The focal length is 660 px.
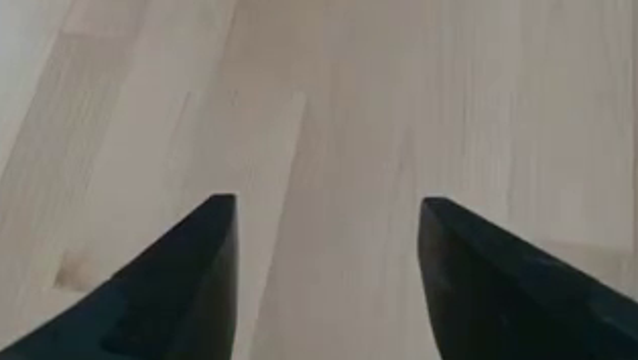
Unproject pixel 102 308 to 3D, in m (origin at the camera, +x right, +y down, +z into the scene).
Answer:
(-0.024, 0.014, 0.071)

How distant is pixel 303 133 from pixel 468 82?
0.079m

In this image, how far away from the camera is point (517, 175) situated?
28.8 cm

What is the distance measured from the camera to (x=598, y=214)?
27.9 centimetres

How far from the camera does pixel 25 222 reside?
0.298 m

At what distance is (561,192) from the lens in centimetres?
28.4

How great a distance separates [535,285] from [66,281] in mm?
252

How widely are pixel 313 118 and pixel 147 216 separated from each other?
0.089m

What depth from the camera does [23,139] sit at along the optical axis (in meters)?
0.316

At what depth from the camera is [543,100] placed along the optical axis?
0.988 ft

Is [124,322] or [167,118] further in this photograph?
[167,118]

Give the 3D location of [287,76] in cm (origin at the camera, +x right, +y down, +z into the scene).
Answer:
(-1.6, -5.1, 31.7)

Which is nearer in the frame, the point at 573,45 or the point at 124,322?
the point at 124,322

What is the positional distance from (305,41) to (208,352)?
255 mm

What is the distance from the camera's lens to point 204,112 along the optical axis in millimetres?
313

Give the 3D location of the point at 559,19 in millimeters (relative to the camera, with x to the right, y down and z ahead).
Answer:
(113, -76, 317)

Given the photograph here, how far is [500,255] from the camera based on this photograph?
8.4cm

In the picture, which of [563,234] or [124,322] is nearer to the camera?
[124,322]

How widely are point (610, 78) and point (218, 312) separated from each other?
10.35 inches

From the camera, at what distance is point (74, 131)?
1.036 feet

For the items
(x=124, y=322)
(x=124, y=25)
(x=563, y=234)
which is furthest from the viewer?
(x=124, y=25)

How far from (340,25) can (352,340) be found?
0.500 ft

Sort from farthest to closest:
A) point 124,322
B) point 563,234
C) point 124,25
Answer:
point 124,25
point 563,234
point 124,322
